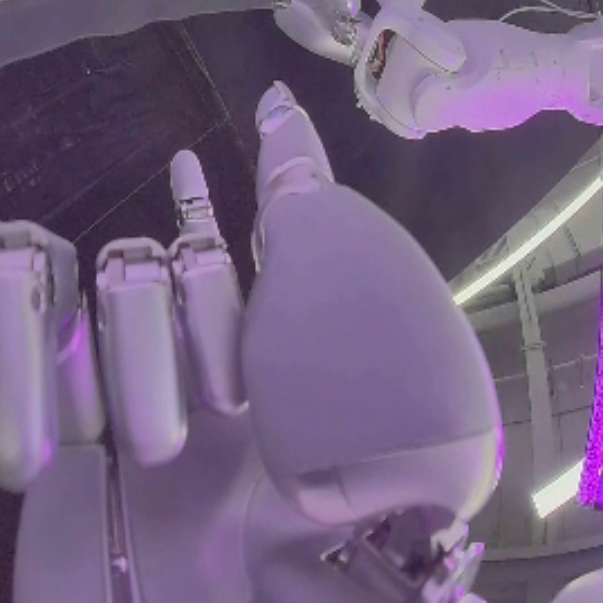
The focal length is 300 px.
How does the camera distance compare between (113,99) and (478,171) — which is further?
(478,171)

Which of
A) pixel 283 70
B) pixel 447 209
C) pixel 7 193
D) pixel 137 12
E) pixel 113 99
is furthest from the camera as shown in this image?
pixel 447 209

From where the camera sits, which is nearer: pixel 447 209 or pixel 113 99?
pixel 113 99

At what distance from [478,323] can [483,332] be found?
0.114m

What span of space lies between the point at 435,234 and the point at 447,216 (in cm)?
7.5

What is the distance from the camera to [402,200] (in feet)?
3.651

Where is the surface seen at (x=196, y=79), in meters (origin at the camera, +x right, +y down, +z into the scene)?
(-0.310, -0.517, 0.746)

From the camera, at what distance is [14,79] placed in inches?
16.14

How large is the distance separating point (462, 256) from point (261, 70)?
102.9cm

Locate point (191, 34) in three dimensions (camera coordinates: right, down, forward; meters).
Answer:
(-0.333, -0.641, 0.719)

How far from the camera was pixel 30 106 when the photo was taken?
0.455m

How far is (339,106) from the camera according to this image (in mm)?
953

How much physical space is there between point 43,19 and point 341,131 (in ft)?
3.198

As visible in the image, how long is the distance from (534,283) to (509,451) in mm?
1367

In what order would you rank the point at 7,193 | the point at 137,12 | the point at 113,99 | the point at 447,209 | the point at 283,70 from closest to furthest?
1. the point at 137,12
2. the point at 7,193
3. the point at 113,99
4. the point at 283,70
5. the point at 447,209

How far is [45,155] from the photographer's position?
1.673ft

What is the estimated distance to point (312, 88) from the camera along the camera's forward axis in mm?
920

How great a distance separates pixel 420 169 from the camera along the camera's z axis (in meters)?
1.055

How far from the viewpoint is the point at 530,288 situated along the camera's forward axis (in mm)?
2492

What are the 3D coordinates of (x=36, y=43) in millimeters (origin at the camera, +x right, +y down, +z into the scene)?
(-242, -174, 160)

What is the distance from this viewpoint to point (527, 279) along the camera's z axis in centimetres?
258.3

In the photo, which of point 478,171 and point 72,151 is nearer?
point 72,151

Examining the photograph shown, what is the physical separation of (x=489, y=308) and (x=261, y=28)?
9.528ft
